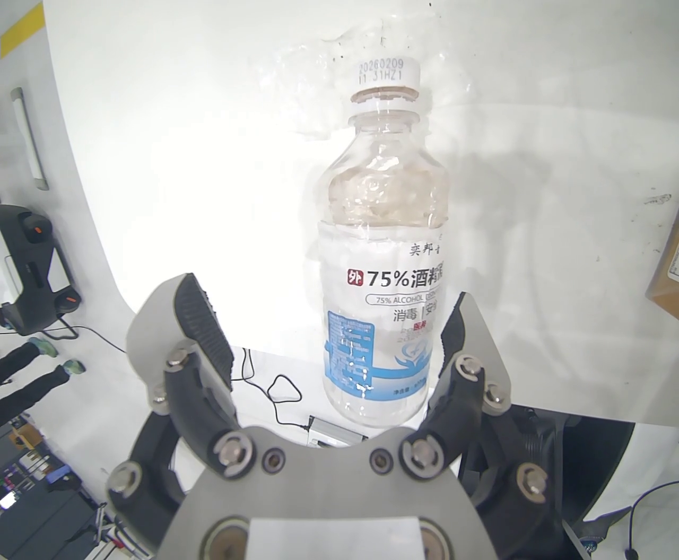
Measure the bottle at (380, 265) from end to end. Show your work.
True span ≈ 16.0 cm
Edge pixels: (373, 426), (390, 56)
Apparent span = √((390 - 373)² + (426 - 56)²) = 370 px
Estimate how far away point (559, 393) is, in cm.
16.4
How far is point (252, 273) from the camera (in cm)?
20.8
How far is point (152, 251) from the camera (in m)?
0.235
